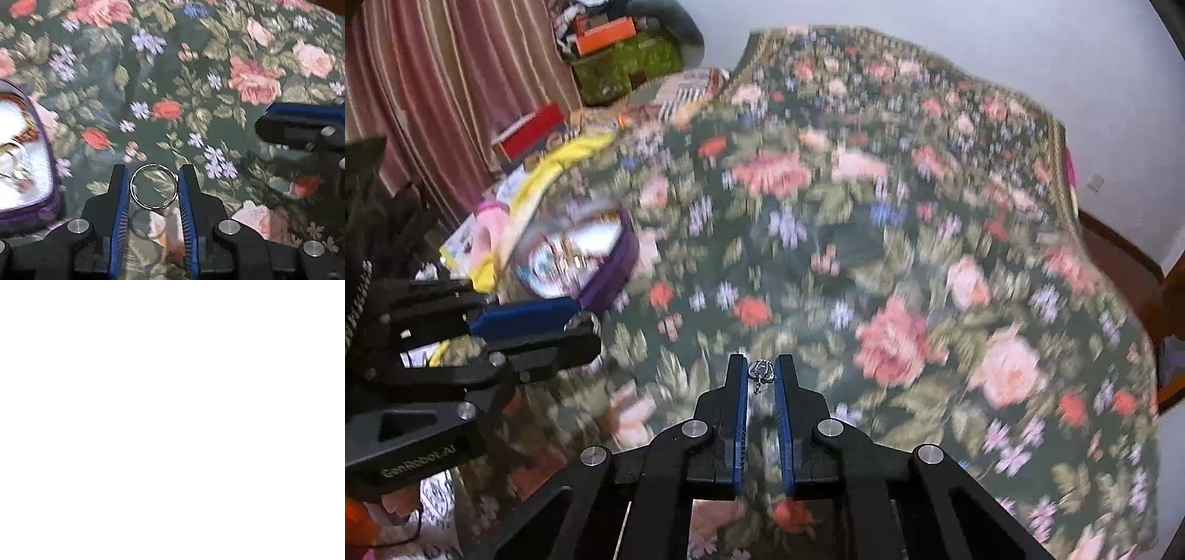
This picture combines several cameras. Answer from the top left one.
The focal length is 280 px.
From the lens, the spot at pixel (247, 247) is about 7 centimeters away.
Measured from the camera, the spot at pixel (160, 67) is 22 centimeters away.
The distance from the camera to the spot at pixel (122, 71) is 21 centimeters.
The distance between the lens and the spot at pixel (47, 266) is 6 centimeters.
Ranking the spot at pixel (336, 236) and the spot at pixel (149, 26) by depth, the farther comes out as the spot at pixel (149, 26).
Relative to the camera, the spot at pixel (186, 3) sits at a depth of 26 centimeters.
Straight-line distance, the spot at pixel (149, 26) to the spot at pixel (47, 266): 21 centimeters.
